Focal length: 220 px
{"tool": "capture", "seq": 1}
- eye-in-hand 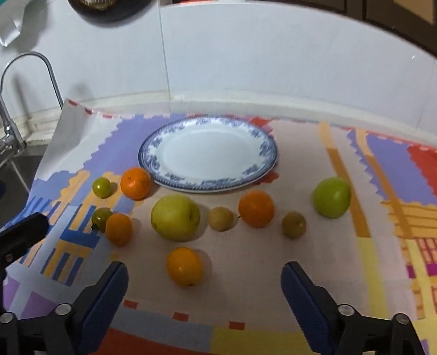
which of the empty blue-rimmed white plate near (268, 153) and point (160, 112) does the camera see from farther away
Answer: point (160, 112)
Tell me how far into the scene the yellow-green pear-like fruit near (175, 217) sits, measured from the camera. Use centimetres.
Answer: roughly 20.9 cm
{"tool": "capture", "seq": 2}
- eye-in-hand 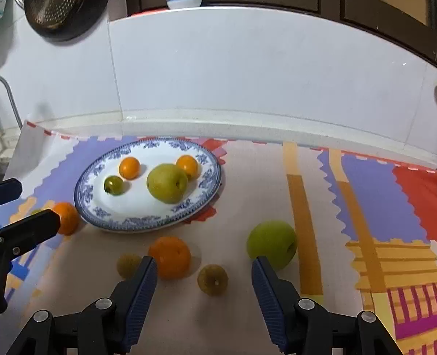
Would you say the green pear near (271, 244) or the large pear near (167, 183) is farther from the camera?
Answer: the large pear
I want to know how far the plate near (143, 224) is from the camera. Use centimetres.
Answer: roughly 23.8 cm
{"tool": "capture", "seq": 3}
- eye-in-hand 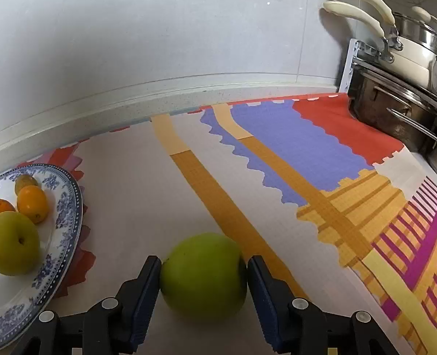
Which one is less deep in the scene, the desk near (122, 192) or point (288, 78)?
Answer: the desk near (122, 192)
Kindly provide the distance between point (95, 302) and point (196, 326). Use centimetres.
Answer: roughly 6.8 cm
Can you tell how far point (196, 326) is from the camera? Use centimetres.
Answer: roughly 10.9 cm
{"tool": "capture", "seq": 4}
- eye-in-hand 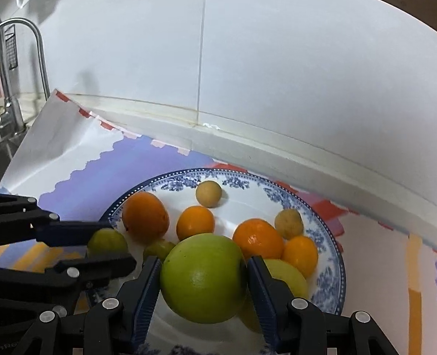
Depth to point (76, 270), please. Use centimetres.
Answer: roughly 9.4 cm
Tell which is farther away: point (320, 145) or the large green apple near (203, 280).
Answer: point (320, 145)
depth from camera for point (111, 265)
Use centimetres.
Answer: roughly 11.8 cm
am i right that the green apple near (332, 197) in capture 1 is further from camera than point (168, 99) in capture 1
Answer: no
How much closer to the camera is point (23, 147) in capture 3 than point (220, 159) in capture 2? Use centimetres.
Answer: 15.9 cm
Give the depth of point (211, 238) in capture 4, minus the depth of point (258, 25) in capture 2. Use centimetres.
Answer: -17.9 cm
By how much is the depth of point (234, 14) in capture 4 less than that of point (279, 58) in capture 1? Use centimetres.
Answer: 17.7 cm
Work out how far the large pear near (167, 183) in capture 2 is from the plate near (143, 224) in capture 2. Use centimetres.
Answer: roughly 5.6 cm
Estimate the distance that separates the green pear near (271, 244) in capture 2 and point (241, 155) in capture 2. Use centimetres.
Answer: roughly 20.4 cm
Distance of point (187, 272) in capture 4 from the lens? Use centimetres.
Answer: roughly 9.5 cm
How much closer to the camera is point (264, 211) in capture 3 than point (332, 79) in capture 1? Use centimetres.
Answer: 18.7 cm
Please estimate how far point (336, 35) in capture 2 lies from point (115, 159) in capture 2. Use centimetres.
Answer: roughly 42.7 cm
